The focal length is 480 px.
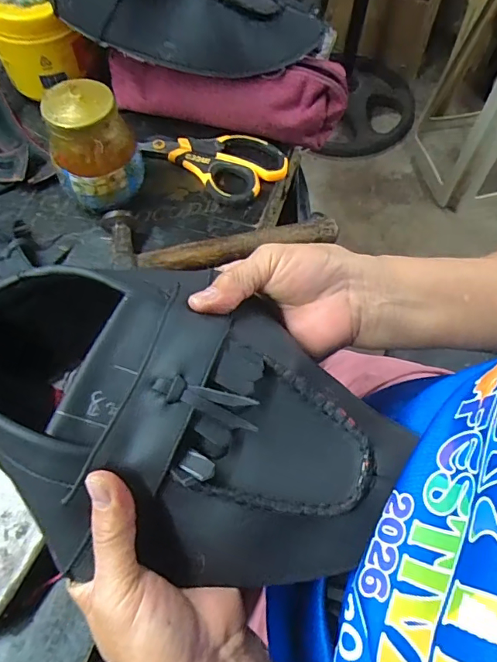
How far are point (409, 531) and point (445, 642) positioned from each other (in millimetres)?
49

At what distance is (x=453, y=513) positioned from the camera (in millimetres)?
208

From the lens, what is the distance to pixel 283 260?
28.2cm

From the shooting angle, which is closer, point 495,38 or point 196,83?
point 196,83

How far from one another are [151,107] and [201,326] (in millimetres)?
314

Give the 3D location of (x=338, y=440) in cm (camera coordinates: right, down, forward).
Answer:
(4.8, 5.9, 25.4)

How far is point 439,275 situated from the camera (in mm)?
303

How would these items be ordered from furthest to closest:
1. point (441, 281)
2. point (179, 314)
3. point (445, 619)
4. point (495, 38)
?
point (495, 38) → point (441, 281) → point (179, 314) → point (445, 619)

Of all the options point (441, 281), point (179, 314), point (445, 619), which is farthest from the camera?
point (441, 281)

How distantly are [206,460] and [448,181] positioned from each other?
1.350 m

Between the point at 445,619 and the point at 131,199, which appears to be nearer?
the point at 445,619

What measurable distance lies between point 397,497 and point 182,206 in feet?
1.021

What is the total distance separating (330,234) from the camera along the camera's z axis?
392mm

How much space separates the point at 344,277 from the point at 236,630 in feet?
0.653

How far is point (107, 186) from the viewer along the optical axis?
1.293 feet

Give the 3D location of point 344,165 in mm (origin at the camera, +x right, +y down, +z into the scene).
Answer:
(297, -509, 1465)

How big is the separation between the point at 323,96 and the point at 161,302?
0.958ft

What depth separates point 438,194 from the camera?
54.35 inches

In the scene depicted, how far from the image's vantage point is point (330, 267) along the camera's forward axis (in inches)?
11.18

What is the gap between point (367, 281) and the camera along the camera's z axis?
29.1 cm

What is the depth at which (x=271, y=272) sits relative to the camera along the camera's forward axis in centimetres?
28.3

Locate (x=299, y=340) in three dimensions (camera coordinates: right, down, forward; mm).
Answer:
(33, 6, 303)

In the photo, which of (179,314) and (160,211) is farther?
(160,211)
